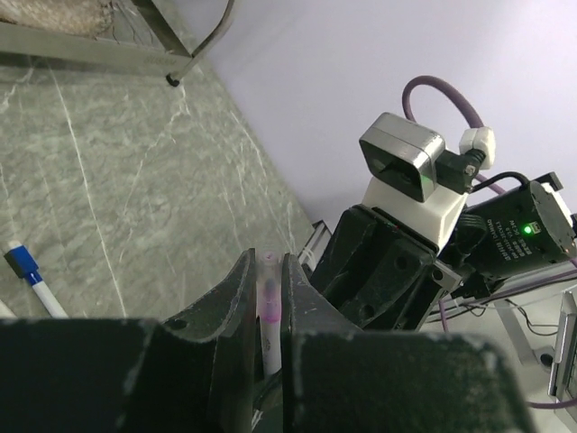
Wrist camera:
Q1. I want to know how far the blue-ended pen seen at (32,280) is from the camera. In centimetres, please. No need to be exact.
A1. 29cm

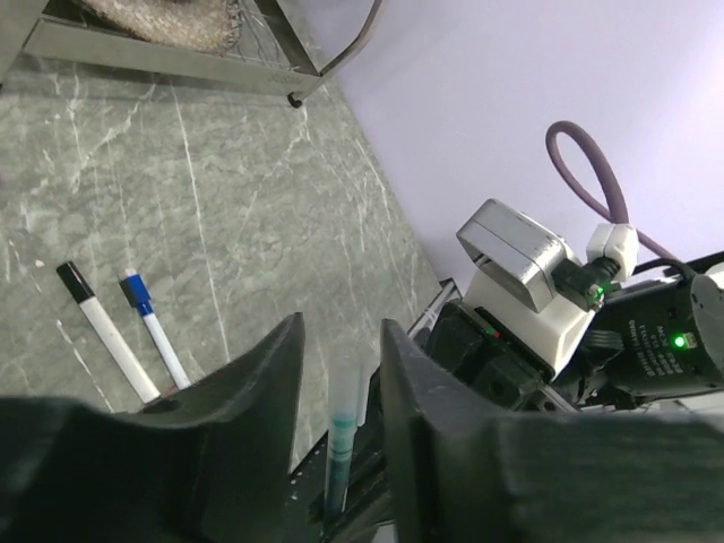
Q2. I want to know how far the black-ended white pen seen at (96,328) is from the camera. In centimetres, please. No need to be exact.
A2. 32cm

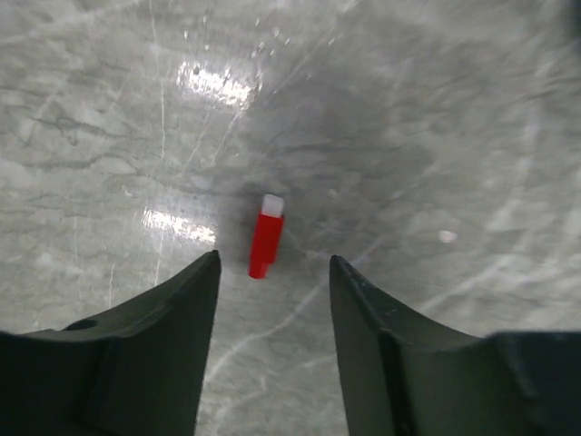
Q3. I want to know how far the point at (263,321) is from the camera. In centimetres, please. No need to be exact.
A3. 19cm

